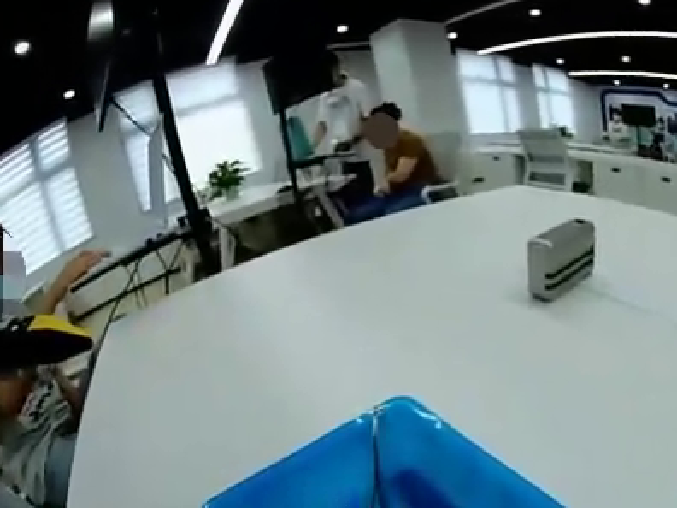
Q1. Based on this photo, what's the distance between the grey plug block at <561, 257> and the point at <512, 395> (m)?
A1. 0.181 metres

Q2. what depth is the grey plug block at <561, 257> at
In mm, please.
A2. 325 millimetres

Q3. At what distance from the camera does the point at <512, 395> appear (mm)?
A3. 220 millimetres

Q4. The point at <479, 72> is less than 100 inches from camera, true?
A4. no

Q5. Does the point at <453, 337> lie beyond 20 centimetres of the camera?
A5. yes

